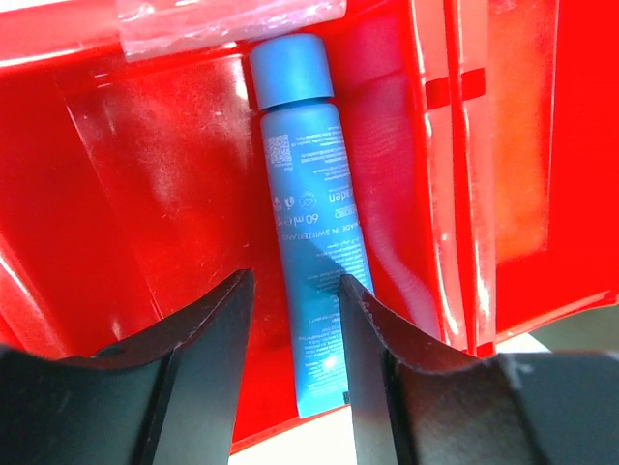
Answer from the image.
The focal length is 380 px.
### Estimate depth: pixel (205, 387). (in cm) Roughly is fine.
8

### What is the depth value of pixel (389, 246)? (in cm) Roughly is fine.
14

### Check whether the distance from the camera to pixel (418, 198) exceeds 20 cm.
No

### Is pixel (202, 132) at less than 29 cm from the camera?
Yes

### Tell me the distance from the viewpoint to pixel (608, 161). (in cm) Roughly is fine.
17

